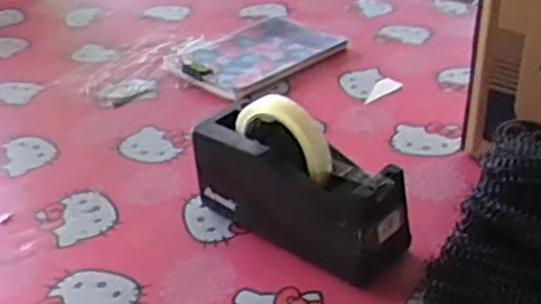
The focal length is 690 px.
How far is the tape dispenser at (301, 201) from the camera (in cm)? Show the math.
Edges: (198, 123), (405, 251)
Real span ≈ 21.8 cm
Span in pixels = sqrt((405 - 198)^2 + (251 - 123)^2) = 243 px
Depth = focal length * real span / span in pixels = 690 * 21.8 / 243 = 61.9 cm
